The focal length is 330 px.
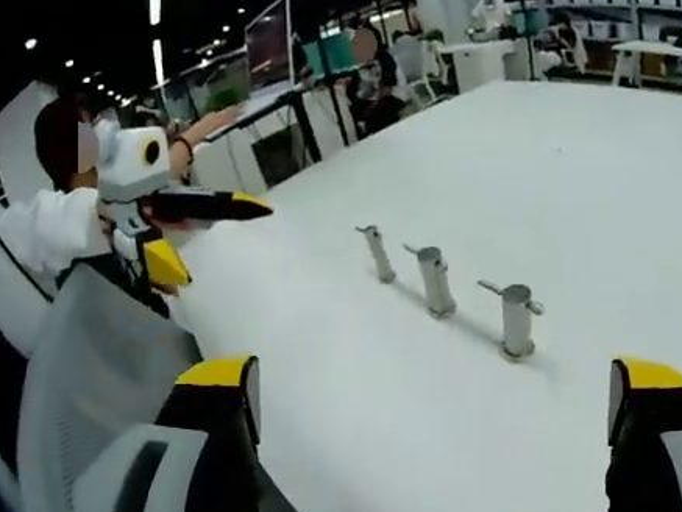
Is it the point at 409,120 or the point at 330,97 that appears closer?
the point at 409,120

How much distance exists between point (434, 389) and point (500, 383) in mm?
47

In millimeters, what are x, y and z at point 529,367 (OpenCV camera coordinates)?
(130, 85, 200)

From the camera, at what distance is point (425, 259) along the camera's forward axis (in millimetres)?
241

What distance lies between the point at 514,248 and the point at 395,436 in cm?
21.9

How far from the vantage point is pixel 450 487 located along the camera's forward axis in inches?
6.24

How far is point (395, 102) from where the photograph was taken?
2364 mm

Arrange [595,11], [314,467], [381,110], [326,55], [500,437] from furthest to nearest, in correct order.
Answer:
[595,11], [381,110], [326,55], [314,467], [500,437]

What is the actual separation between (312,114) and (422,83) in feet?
3.224

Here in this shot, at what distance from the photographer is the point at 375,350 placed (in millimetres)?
271

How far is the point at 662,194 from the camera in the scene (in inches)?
10.18

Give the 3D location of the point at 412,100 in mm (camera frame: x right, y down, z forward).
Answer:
(541, -1247, 2400)

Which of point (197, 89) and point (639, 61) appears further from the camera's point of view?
point (197, 89)

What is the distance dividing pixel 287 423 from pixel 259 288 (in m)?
0.197

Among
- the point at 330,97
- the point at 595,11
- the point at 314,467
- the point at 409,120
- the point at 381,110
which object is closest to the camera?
the point at 314,467

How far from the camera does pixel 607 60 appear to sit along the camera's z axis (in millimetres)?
3094

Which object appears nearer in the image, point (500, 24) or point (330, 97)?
point (330, 97)

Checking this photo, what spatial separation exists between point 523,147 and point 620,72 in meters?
2.927

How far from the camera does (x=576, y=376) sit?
0.175 meters

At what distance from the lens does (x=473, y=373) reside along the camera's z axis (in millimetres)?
218

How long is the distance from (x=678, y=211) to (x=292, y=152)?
87.04 inches

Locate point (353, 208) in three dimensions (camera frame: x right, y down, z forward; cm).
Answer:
(1.8, -7.1, 49.3)

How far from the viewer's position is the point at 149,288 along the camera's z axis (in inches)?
9.17
